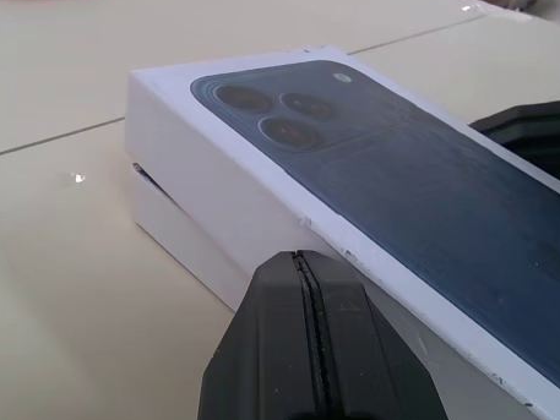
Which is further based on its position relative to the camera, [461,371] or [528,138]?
[528,138]

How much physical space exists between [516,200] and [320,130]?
58 mm

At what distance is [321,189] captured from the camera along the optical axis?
110 mm

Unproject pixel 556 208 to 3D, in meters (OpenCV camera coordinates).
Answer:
(0.078, 0.000, 0.140)

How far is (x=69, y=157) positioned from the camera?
7.87 inches

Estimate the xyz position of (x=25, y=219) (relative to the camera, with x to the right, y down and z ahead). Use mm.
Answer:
(-89, 3, 163)

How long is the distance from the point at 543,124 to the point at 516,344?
11.2 cm

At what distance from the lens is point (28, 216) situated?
16.4 cm

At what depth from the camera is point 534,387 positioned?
0.272ft

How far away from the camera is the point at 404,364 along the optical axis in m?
0.068

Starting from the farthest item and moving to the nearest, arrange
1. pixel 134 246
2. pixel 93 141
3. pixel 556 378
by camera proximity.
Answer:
pixel 93 141
pixel 134 246
pixel 556 378

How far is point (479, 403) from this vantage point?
0.285ft

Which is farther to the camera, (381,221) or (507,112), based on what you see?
(507,112)

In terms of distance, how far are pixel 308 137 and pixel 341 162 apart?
12mm

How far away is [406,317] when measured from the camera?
0.090 metres

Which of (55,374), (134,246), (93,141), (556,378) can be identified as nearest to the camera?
(556,378)

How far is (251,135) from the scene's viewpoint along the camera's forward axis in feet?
0.395

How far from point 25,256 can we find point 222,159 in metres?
0.079

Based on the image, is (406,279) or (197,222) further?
(197,222)

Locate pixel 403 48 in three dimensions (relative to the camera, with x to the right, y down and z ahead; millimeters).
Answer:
(100, -132, 403)

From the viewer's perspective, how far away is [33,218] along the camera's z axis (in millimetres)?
163

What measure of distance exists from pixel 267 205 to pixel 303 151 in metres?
0.022

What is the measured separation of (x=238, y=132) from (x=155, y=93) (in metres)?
0.025
